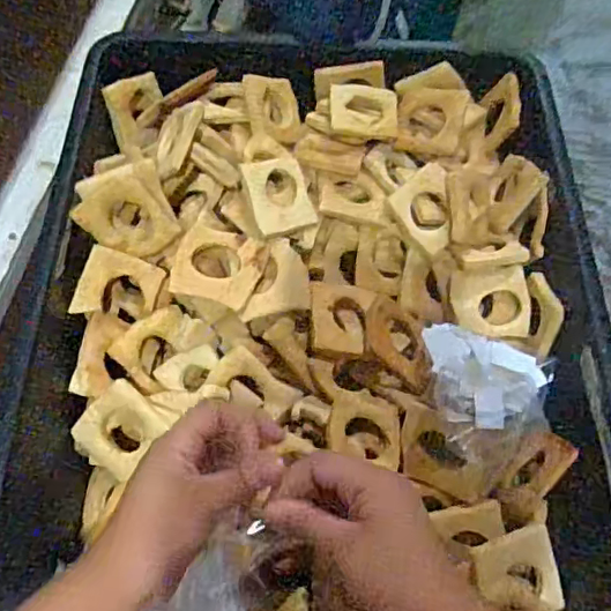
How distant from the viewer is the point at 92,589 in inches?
12.39

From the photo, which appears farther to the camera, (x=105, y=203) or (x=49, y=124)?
(x=49, y=124)

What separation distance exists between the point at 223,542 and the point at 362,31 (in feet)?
2.385

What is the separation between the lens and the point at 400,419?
19.24 inches

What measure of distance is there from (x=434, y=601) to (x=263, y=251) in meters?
0.266

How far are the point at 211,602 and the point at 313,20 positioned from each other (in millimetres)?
761

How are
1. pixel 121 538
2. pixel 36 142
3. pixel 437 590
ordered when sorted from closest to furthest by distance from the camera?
pixel 121 538, pixel 437 590, pixel 36 142

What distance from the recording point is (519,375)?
0.457 metres

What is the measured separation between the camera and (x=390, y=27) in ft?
3.096

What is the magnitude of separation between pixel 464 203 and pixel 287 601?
0.310 meters

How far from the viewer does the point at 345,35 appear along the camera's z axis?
0.916 meters

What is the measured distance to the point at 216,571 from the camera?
0.434 m

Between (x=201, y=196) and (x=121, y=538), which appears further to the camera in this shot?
(x=201, y=196)

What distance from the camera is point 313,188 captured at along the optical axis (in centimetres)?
54.7

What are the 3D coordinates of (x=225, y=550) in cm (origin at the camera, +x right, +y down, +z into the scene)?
(-5.3, 16.3, 44.0)

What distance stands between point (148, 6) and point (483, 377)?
74.8cm

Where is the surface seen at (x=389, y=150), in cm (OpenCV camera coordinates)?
(7.1, -13.1, 56.4)

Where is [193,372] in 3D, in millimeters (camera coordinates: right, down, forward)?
(-84, 50, 494)

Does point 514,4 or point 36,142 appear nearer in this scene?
point 36,142

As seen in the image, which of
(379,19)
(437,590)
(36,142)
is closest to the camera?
(437,590)

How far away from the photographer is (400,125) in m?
0.548

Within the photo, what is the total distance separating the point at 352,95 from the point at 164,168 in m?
0.171

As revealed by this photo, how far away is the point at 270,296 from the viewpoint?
49.3 cm
